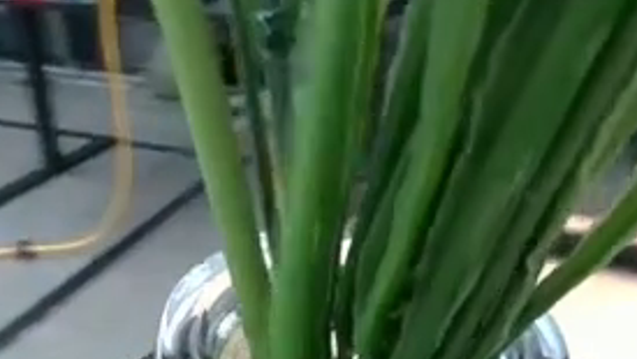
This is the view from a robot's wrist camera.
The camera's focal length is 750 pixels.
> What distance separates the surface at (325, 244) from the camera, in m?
0.071 m.
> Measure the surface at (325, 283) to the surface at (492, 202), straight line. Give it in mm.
18 mm.
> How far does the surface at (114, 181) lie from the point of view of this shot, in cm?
279.7 cm.
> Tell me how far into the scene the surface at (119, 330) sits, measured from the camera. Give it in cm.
198.1 cm.
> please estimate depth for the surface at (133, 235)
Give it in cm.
244.5 cm.
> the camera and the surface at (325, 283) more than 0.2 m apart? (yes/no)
No.
